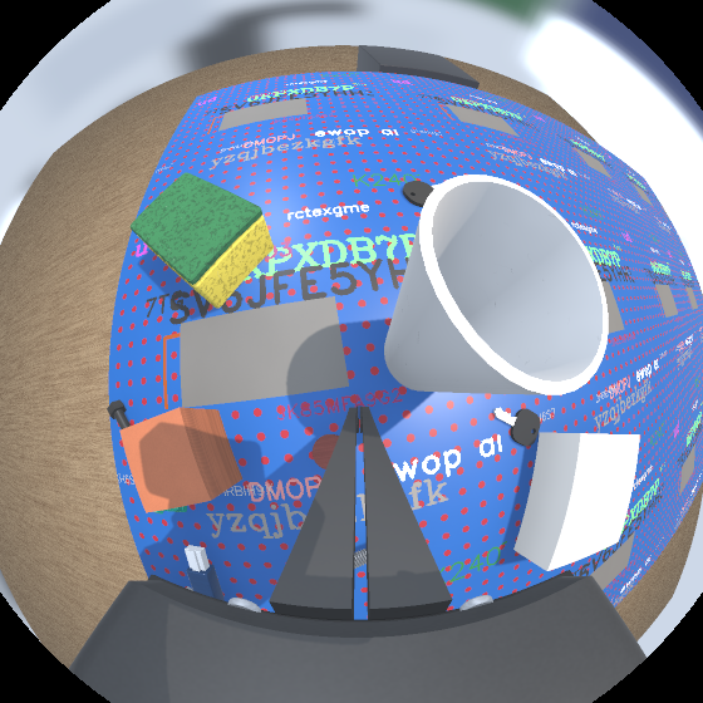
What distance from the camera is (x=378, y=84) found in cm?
24.1

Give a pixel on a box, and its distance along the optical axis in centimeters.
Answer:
(576,496), 9.7 centimeters

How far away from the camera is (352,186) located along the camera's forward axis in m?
0.181

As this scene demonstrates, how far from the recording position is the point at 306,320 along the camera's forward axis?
153mm

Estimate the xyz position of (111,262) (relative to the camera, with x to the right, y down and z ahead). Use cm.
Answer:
(-126.8, -46.7, 93.2)

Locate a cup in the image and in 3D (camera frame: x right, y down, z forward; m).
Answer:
(501,295), at (0.066, -0.025, 0.102)

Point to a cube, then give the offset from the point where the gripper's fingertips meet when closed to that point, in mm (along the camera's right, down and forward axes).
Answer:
[180, 458], offset (-79, 14, -50)

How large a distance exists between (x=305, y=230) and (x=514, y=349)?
0.486 feet

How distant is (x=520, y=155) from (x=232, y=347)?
0.381 metres

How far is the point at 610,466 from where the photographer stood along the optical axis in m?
0.102

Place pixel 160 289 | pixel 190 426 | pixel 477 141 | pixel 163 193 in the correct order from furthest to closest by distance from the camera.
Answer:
pixel 477 141 → pixel 160 289 → pixel 163 193 → pixel 190 426

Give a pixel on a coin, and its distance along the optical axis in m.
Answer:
(324, 450), 0.136 m

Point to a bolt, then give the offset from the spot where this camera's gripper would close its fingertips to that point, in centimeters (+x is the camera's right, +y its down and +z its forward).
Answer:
[118,413], offset (-15.7, 0.9, -1.9)

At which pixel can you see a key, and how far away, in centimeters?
[521, 424], 14.3 centimeters

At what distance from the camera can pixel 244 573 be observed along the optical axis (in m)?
0.115

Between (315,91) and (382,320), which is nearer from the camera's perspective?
(382,320)

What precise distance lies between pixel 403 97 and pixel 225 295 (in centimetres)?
34.9

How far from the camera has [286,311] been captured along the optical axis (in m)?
0.154

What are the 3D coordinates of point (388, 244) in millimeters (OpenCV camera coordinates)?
(25, -73, 169)

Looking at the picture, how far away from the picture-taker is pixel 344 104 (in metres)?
0.217

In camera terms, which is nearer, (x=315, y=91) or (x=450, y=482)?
(x=450, y=482)

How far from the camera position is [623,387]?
158 mm

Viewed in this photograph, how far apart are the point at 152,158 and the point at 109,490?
203.7 centimetres
